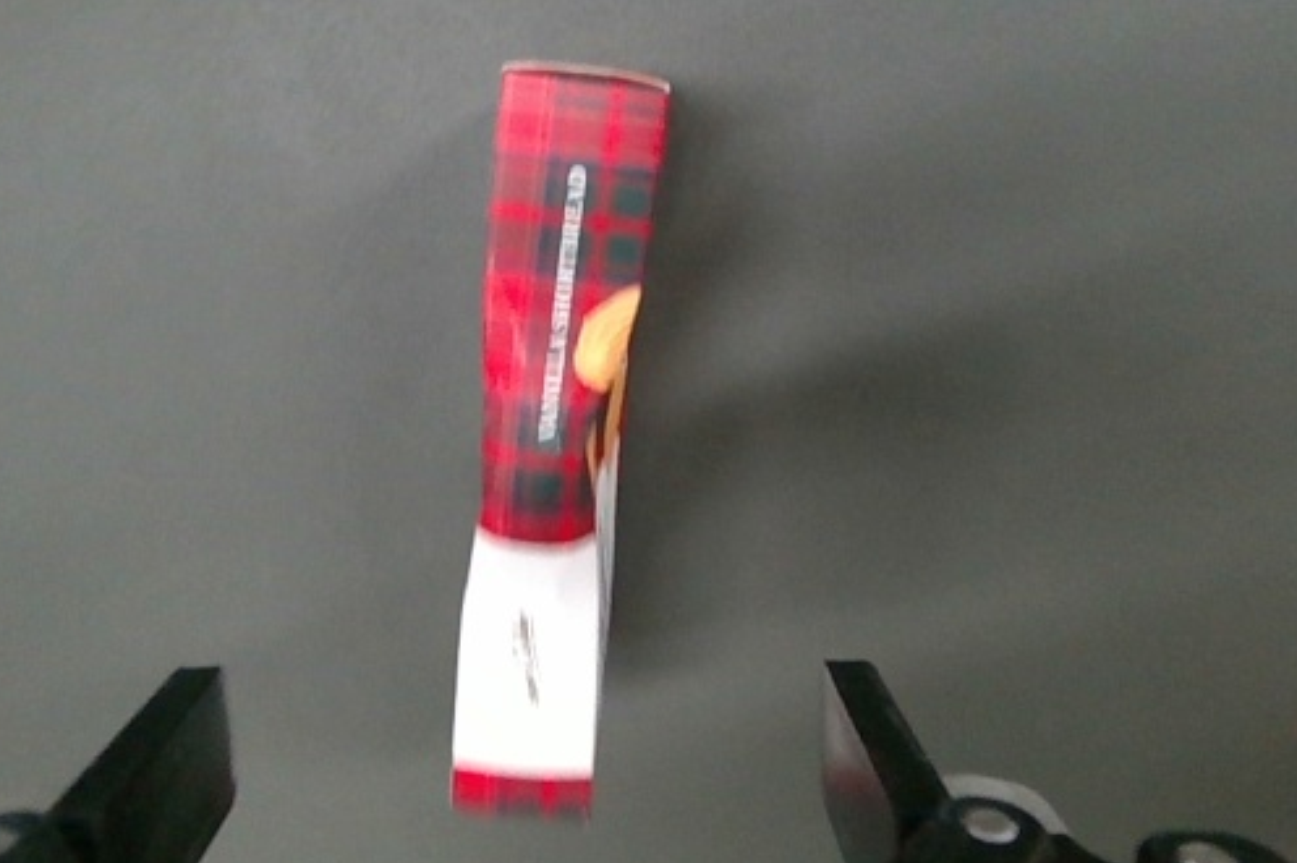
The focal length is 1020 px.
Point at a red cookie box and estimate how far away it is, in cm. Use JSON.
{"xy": [568, 414], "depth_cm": 25.6}
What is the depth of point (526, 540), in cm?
26.5
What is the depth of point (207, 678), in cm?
14.1
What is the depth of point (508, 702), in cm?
28.3
